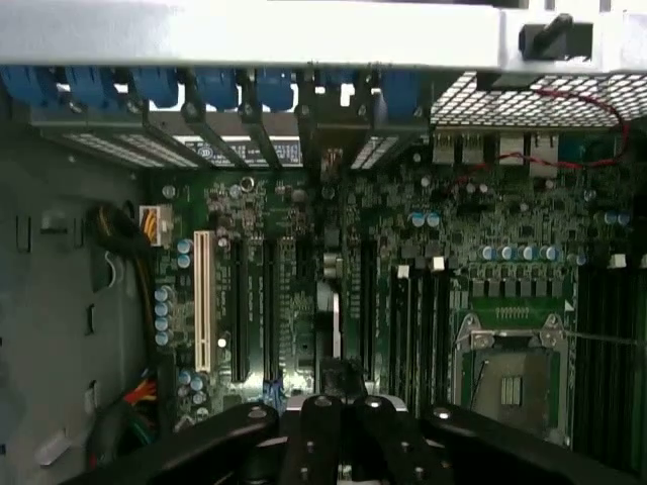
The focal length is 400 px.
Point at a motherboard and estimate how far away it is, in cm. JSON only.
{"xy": [450, 265], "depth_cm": 25.2}
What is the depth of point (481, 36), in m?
0.103
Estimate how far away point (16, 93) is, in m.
0.131
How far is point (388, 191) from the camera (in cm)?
25.4
